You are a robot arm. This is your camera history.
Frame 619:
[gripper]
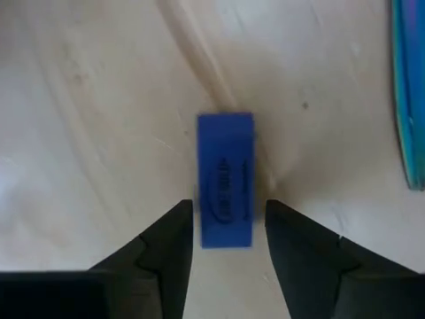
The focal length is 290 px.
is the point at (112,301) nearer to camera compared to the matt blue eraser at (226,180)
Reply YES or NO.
YES
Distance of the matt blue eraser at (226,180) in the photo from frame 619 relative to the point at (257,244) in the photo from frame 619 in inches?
1.5 in
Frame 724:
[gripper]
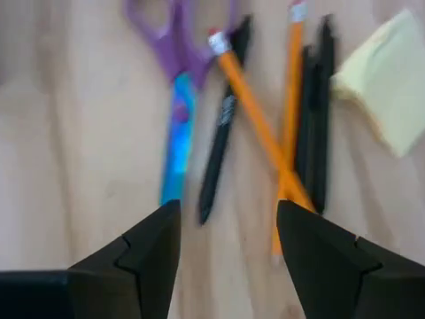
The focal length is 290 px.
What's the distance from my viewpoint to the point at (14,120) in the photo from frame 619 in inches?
4.8 in
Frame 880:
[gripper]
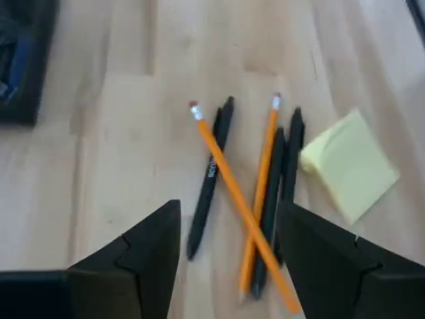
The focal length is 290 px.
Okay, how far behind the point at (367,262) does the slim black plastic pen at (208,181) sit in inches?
7.0 in
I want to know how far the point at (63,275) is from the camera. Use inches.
1.3 in
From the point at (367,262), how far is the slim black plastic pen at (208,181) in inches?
7.1 in
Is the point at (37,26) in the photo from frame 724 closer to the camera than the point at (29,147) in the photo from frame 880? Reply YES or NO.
YES
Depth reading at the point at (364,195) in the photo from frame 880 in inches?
10.0 in
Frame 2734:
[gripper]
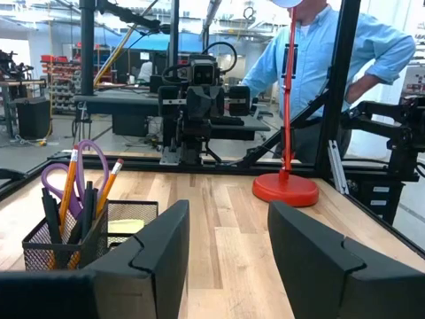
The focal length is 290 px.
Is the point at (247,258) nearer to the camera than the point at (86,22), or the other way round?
The point at (247,258)
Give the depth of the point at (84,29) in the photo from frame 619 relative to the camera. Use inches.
4.4 in
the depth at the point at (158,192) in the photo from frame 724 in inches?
7.7 in
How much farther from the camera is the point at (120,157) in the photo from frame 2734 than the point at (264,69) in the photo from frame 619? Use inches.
24.8 in
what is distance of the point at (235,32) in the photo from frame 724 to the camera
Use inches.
8.2 in
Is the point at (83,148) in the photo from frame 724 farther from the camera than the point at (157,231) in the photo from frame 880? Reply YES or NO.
YES
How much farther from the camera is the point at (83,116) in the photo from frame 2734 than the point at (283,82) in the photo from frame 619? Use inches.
40.9 in
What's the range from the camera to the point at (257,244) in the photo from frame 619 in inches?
5.0 in
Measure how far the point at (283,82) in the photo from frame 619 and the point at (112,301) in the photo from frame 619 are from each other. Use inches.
3.9 in
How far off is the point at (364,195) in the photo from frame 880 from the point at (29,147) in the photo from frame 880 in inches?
11.5 in
